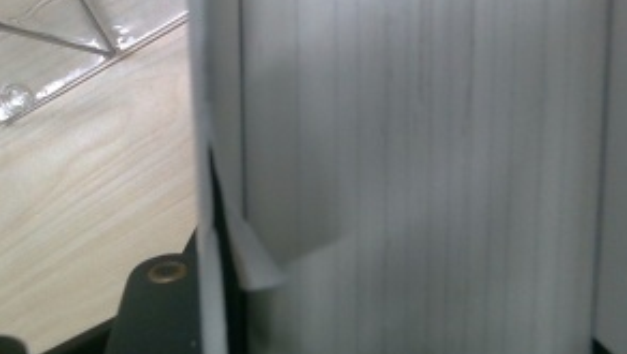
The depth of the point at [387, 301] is 0.064 m.
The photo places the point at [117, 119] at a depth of 0.266 m.
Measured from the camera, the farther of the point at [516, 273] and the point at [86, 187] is the point at [86, 187].
